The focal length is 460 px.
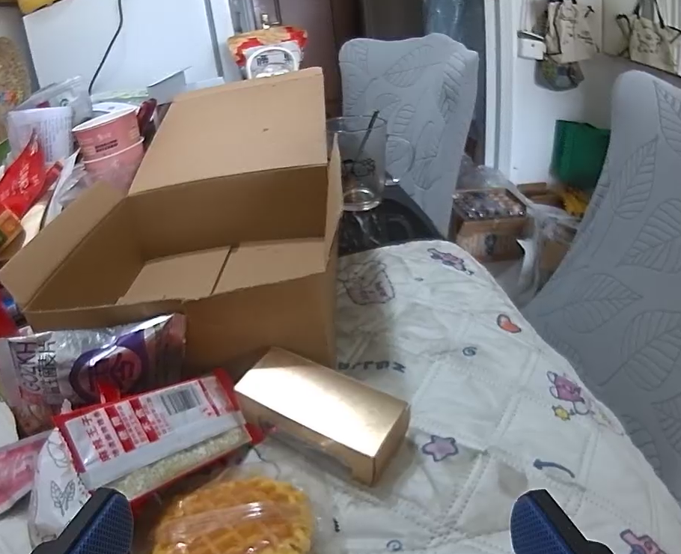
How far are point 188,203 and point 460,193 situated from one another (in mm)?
1533

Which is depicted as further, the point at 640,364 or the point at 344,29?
the point at 344,29

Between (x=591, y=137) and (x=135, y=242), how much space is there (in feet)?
6.668

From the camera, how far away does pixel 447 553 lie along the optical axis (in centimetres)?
20.5

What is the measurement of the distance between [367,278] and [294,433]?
0.661ft

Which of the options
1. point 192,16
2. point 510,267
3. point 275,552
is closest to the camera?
point 275,552

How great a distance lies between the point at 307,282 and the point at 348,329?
0.333ft

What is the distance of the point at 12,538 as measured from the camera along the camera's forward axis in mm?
215

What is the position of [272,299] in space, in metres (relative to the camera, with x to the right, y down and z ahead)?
(-0.042, 0.014, 0.285)

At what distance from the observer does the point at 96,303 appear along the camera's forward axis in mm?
403

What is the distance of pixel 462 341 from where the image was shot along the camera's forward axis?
343mm

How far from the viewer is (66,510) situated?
0.558 feet

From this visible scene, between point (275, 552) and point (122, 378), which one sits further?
point (122, 378)

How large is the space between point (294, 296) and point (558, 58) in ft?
6.482

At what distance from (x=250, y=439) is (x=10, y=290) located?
0.719 feet

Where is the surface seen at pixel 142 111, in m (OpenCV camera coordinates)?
(-0.268, -0.239, 0.572)

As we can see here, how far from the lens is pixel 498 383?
0.993 feet

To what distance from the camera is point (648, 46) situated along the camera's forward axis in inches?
68.04

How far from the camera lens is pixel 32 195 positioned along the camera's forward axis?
1.697 ft

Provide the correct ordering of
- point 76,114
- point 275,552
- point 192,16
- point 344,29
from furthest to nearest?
point 344,29
point 192,16
point 76,114
point 275,552

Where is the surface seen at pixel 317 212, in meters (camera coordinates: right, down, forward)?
(-0.025, -0.072, 0.505)

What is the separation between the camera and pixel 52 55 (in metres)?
0.878

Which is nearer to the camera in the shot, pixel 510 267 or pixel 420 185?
pixel 420 185
